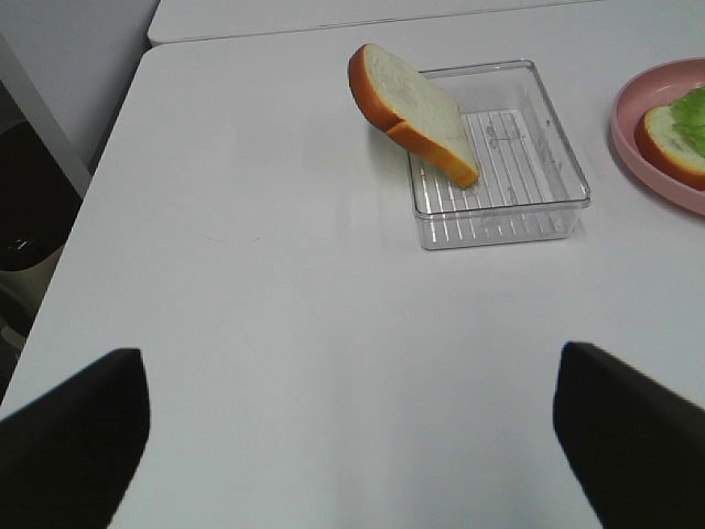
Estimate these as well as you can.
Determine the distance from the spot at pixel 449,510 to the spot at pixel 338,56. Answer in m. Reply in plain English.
Best guess: 0.500 m.
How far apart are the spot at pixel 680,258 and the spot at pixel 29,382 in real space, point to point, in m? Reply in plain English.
The distance is about 0.496 m.
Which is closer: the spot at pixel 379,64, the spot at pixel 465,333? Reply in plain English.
Should be the spot at pixel 465,333.
